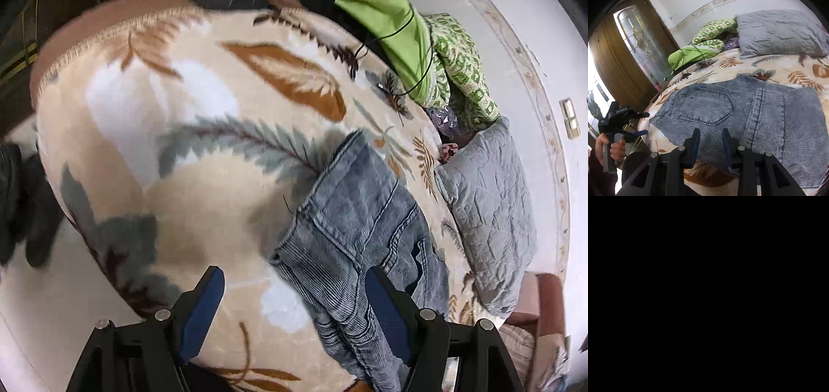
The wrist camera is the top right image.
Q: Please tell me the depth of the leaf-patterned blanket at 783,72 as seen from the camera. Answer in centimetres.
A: 22.8 cm.
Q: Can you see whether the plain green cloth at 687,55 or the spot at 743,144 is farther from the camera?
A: The plain green cloth at 687,55.
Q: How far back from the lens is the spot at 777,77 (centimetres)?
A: 22.7 cm.
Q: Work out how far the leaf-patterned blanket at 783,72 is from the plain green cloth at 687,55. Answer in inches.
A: 22.8 in.
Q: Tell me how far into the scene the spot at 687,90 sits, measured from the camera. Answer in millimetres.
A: 294 mm.
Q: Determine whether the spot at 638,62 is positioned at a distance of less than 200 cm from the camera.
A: Yes.
